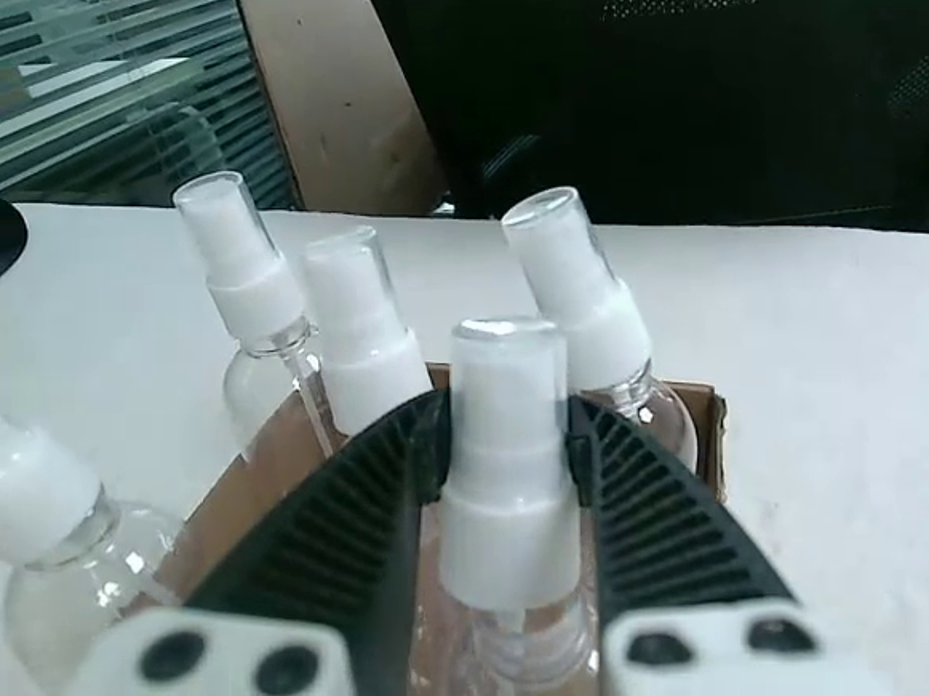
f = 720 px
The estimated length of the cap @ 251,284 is 1.8 in.
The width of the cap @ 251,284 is 0.7 in.
